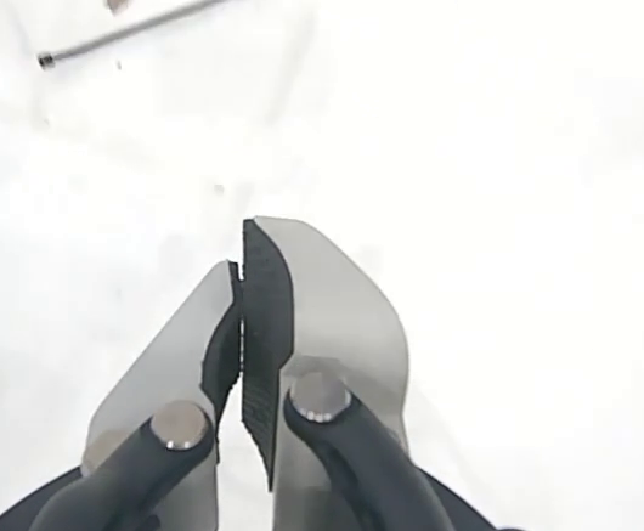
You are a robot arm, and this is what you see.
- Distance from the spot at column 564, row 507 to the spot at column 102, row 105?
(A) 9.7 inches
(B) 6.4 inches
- (A)
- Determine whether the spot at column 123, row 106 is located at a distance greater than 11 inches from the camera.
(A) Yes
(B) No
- (B)
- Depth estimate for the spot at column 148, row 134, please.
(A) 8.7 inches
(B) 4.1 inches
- (A)
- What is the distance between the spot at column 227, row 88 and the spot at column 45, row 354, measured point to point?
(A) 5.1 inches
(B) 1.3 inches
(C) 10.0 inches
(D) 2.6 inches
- (A)
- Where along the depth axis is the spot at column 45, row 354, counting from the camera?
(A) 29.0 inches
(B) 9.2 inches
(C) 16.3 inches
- (B)
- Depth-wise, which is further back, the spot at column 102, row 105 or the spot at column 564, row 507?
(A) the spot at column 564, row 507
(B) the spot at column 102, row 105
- (A)
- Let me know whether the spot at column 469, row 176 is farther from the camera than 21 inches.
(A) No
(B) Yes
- (A)
